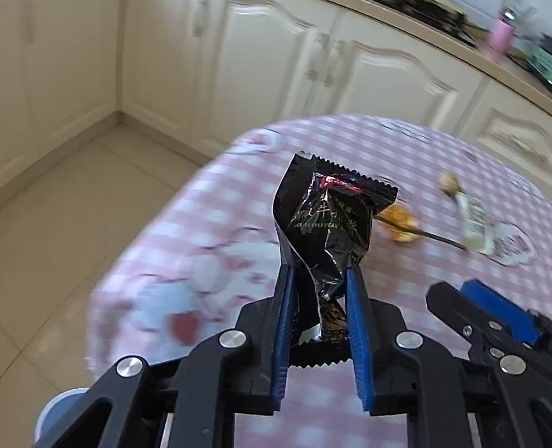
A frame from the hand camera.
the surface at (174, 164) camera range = 1.30 m.
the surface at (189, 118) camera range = 1.18 m.
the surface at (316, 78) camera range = 0.88 m.
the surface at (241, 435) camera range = 0.14 m.
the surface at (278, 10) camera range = 0.79 m.
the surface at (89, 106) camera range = 1.15 m.
